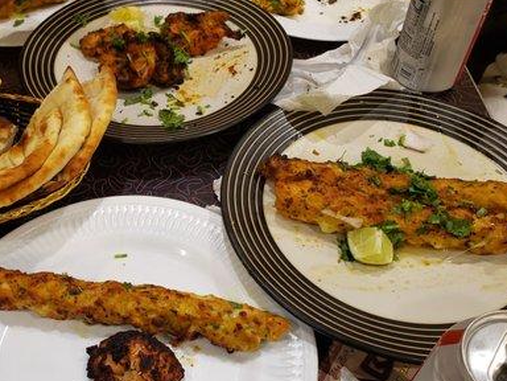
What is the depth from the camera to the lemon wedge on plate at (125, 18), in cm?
63.1
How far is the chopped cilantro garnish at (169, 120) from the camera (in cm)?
51.6
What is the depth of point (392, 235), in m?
0.425
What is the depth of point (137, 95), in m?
0.551
